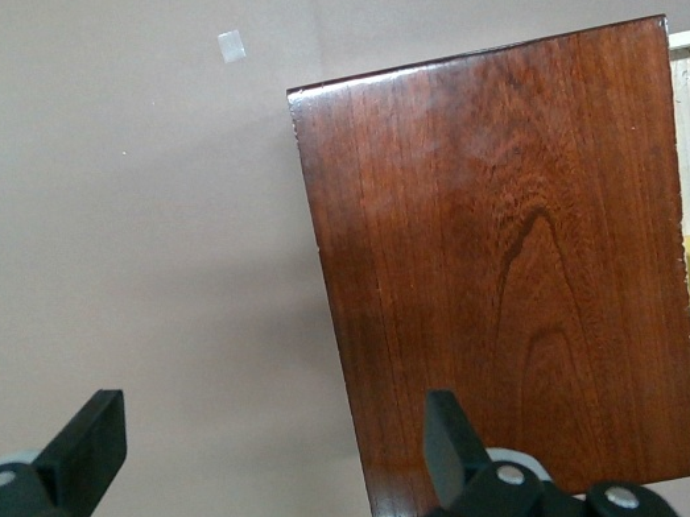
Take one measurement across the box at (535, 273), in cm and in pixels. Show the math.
Physical size ≈ 25.2 cm
Opposite edges: (331, 314), (681, 244)
Apparent size = √((681 − 331)² + (314 − 244)²) = 357 px
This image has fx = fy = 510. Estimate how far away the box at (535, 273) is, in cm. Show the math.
Distance from the camera = focal length × physical size ÷ apparent size = 510 × 25.2 ÷ 357 = 36.0 cm
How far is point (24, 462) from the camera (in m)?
0.112
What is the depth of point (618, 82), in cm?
34.2
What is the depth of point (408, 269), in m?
0.364
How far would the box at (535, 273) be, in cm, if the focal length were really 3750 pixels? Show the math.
Distance from the camera = focal length × physical size ÷ apparent size = 3750 × 25.2 ÷ 357 = 264.7 cm
